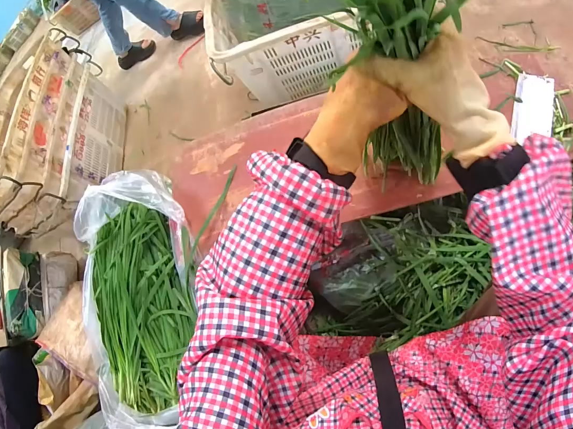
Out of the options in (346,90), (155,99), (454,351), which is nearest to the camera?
(346,90)

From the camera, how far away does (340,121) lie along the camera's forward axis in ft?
0.929

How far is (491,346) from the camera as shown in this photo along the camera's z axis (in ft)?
1.148

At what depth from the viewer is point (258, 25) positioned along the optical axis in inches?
32.56

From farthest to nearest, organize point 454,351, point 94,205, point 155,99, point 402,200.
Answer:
point 155,99 > point 94,205 > point 402,200 > point 454,351

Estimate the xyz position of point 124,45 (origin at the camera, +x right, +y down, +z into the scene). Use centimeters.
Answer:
(-87.3, -85.1, 135.5)

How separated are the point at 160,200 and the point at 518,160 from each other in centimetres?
60.8

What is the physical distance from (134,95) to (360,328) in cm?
144.6

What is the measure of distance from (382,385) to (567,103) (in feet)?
2.179

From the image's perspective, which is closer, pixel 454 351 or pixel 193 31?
pixel 454 351

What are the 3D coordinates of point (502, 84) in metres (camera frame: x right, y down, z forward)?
(0.421, -0.269, 0.508)

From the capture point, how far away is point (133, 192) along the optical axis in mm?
607

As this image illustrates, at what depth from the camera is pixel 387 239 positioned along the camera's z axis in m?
0.629

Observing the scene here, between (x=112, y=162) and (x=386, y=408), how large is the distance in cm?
135.6

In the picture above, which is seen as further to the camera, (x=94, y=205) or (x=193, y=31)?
(x=193, y=31)

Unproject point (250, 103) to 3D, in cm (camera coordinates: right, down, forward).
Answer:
(-14.0, -40.0, 113.3)

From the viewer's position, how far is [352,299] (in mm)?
722

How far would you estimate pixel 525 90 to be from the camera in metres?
0.479

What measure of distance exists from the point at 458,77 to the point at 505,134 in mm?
64

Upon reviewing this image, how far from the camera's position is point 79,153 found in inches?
41.06

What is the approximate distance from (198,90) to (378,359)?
118.5 cm

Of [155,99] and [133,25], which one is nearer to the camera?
[155,99]

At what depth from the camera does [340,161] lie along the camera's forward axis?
0.943 ft
